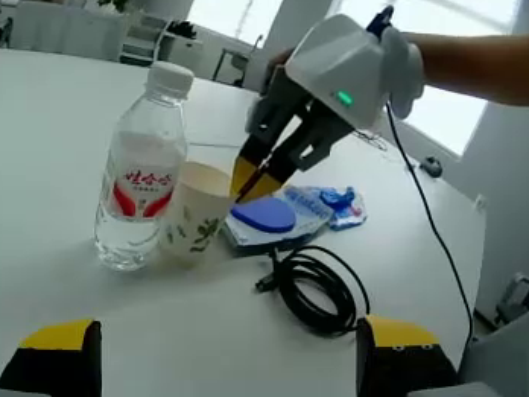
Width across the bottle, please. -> 5.2 centimetres
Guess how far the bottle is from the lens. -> 21.7 centimetres
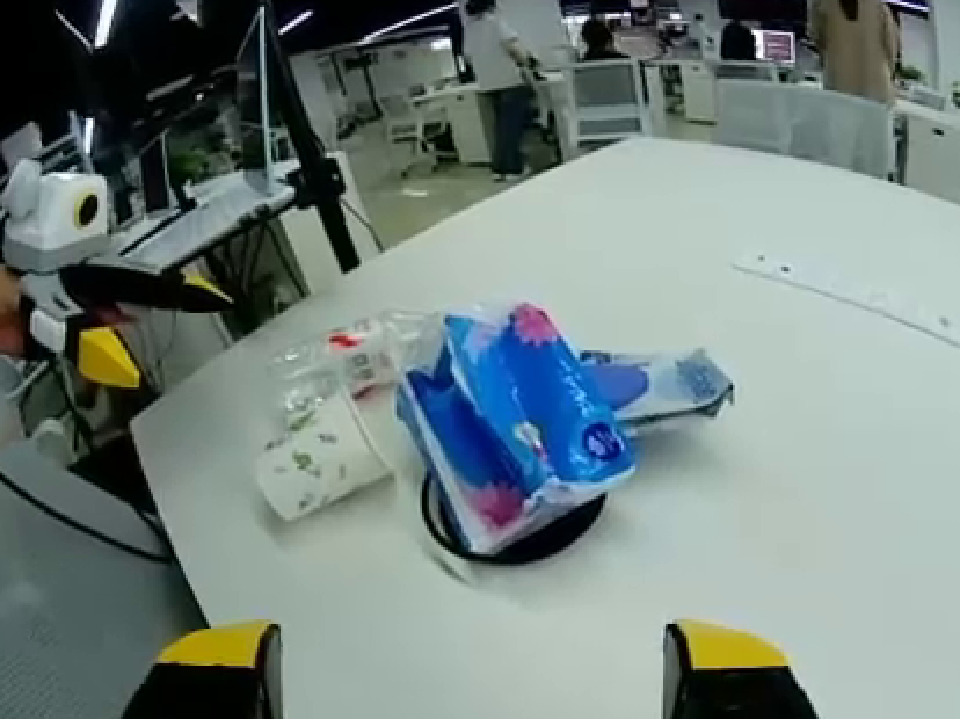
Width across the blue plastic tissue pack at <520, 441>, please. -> 11.1 centimetres
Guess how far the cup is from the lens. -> 29.7 centimetres
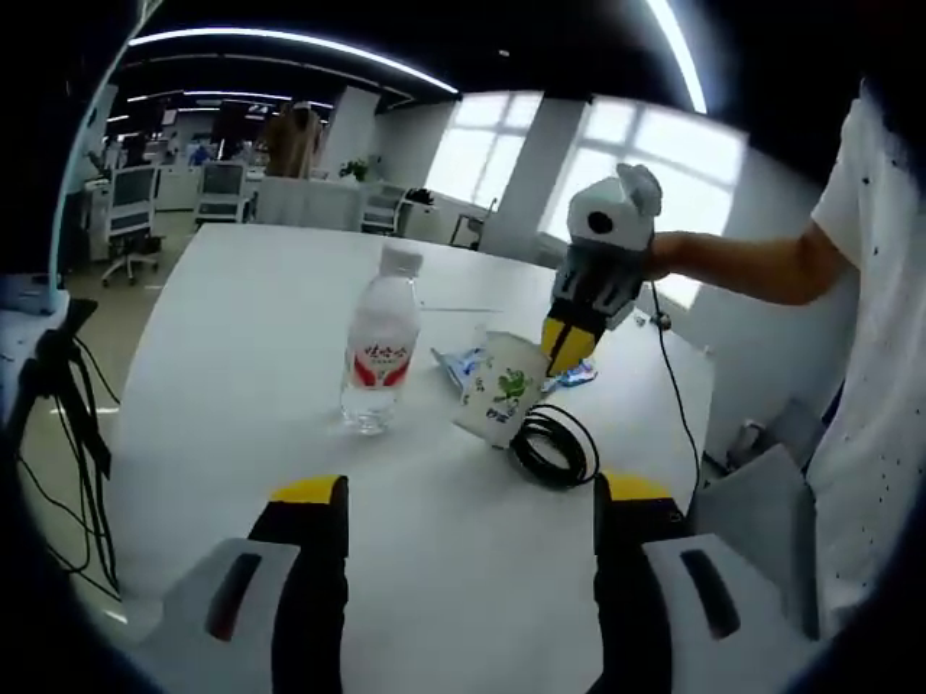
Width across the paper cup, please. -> 5.8 centimetres
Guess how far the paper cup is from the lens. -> 23.6 centimetres
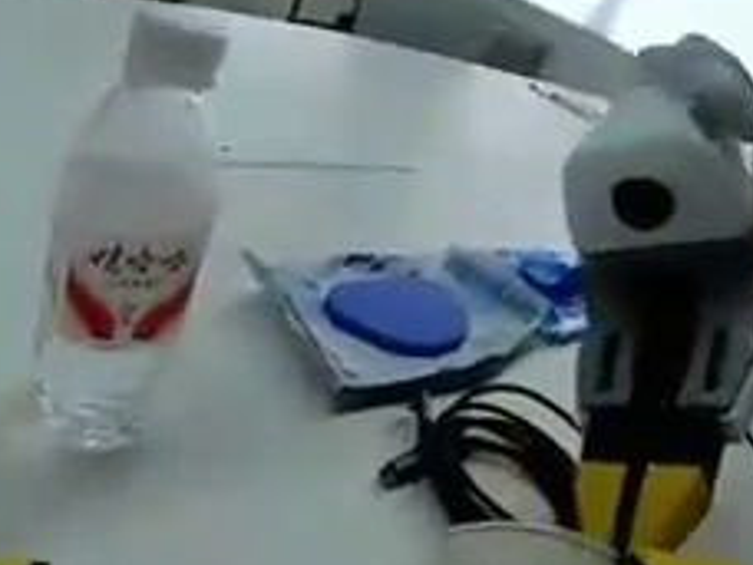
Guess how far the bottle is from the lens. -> 21.9 centimetres
